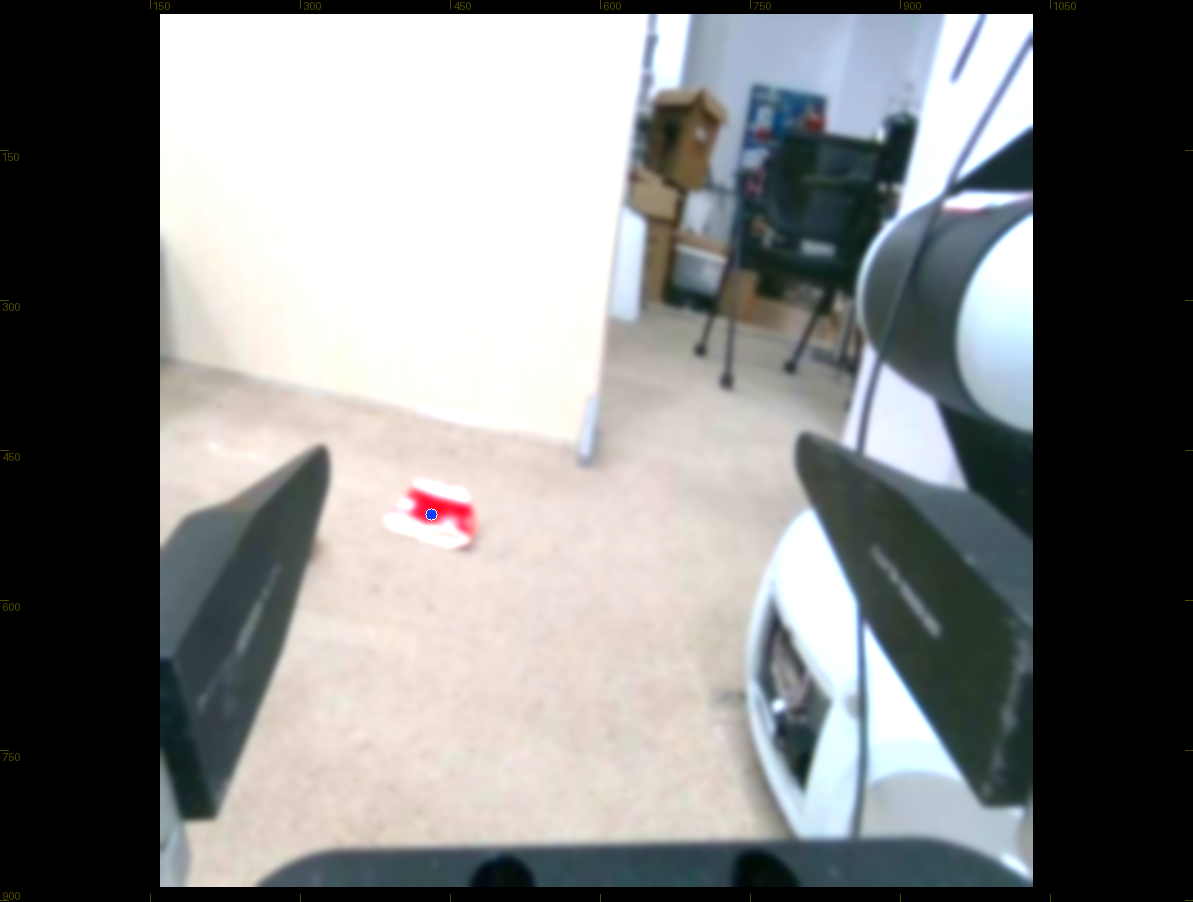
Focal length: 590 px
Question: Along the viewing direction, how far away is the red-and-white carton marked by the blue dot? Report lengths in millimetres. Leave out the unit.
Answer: 1109

